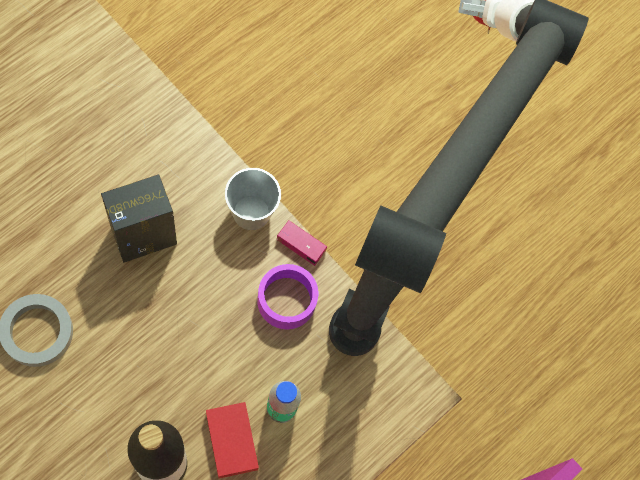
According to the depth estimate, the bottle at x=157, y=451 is 1.47 metres from the camera.
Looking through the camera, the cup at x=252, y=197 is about 1.86 metres away.
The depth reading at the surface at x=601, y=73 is 2.95 metres.
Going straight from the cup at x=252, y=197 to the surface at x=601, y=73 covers 1.42 metres.
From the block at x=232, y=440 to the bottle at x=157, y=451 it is 0.25 metres.
